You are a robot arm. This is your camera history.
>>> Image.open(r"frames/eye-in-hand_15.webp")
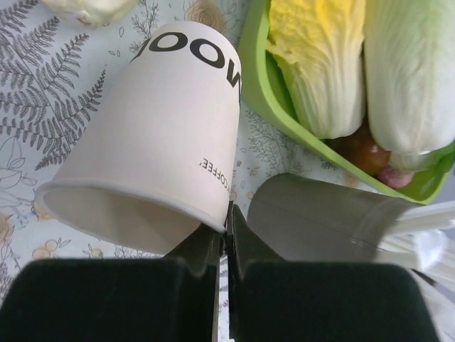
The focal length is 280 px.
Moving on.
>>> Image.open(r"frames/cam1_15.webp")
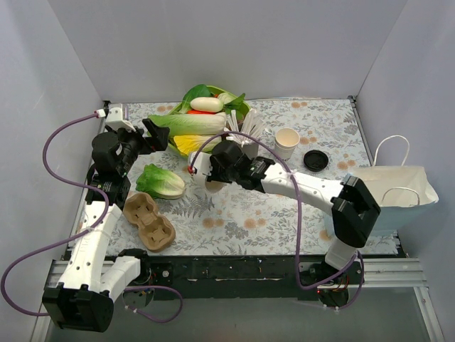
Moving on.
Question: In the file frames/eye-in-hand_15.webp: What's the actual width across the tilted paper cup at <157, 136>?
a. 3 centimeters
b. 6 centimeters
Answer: b

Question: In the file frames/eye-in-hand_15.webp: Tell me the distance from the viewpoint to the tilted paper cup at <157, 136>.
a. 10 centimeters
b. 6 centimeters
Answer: a

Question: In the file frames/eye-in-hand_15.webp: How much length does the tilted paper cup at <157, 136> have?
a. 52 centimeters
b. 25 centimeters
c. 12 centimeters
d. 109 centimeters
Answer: c

